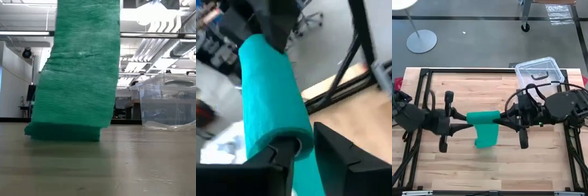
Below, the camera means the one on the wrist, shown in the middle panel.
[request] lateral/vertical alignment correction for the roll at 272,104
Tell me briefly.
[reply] 0.8 inches left and 0.7 inches up, roughly.
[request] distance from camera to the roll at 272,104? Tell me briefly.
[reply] Somewhere near 4.0 inches.
